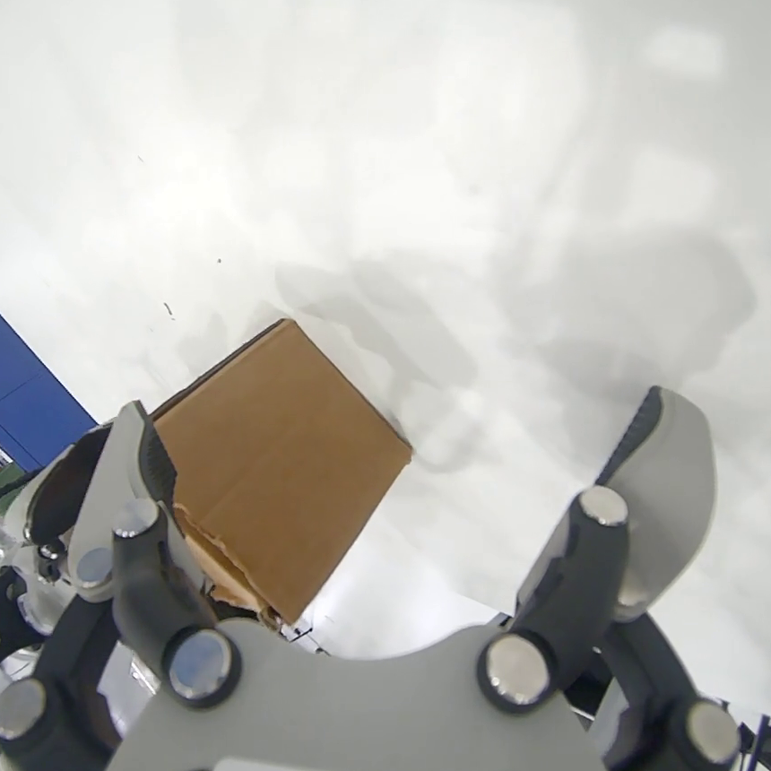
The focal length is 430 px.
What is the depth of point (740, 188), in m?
0.07
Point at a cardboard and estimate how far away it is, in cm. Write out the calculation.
Pixel: (281, 455)
Edges: (188, 388), (344, 555)
Span in the image = √((344 - 188)² + (555 - 388)²) = 229 px
True span ≈ 8.0 cm
Depth = focal length × true span / span in the image = 430 × 8.0 / 229 = 15.0 cm
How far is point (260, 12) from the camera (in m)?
0.10
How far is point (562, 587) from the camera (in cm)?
6.6
